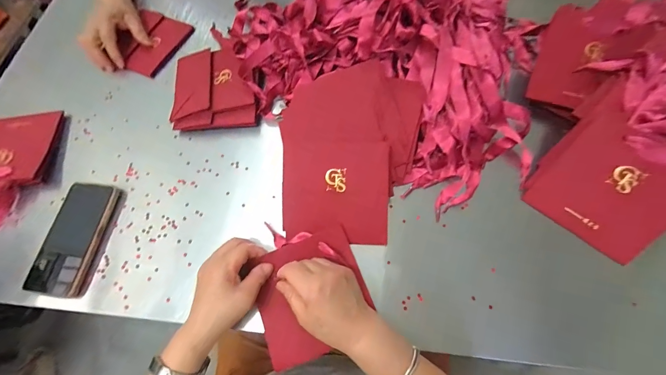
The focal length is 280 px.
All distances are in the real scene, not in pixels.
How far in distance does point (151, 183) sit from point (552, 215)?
0.59 metres

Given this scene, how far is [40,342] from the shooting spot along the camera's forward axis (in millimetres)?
1006

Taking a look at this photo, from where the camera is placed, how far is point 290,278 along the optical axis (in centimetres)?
32.1

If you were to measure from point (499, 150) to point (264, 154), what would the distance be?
36.6cm

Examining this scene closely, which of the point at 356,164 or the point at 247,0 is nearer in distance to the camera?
the point at 356,164

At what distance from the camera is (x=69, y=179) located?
462 mm

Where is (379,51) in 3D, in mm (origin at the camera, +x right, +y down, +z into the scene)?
(68, -201, 416)

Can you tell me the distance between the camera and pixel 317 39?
41.7 cm

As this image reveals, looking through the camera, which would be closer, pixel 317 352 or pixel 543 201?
pixel 317 352

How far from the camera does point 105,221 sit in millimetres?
419

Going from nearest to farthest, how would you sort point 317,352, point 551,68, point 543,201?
1. point 317,352
2. point 543,201
3. point 551,68

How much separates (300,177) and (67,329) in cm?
127.1

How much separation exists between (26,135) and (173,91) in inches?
9.88

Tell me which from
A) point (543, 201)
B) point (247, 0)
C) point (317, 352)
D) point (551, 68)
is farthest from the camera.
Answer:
point (247, 0)

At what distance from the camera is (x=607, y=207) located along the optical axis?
0.36 meters

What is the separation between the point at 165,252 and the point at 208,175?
12.7 cm

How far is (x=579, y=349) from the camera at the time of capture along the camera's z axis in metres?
0.51

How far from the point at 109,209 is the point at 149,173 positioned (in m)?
0.08

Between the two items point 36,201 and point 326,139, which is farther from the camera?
point 36,201

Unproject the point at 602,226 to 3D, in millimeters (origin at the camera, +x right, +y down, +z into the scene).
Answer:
(350, 50, 365)

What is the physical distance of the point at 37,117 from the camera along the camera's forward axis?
490mm

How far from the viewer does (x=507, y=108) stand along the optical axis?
445mm

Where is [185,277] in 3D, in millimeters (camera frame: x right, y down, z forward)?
(-204, 124, 388)
